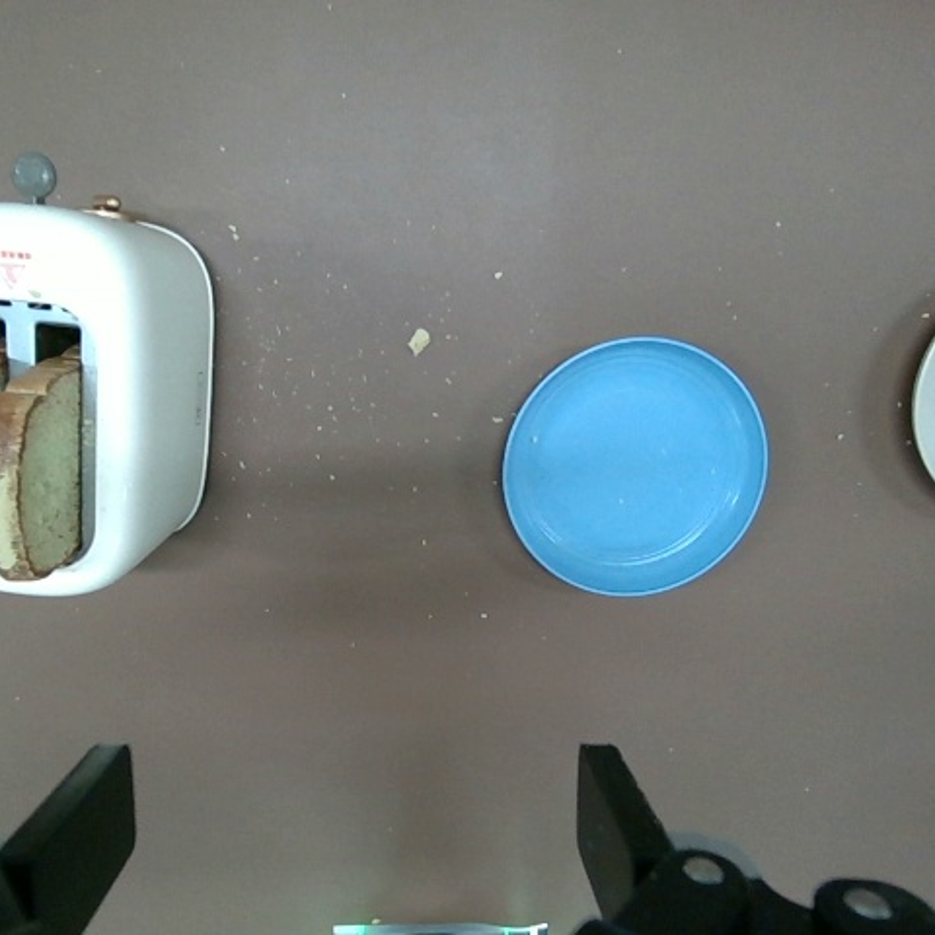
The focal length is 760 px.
Query: Sweeping left in the camera image, does the gripper travel away from or toward the toaster?
Result: toward
Query: Suppose a hand presses on the camera-view right side of the toaster and shoves it sideways; will the toaster go toward the gripper or away from the gripper?
Result: away from the gripper
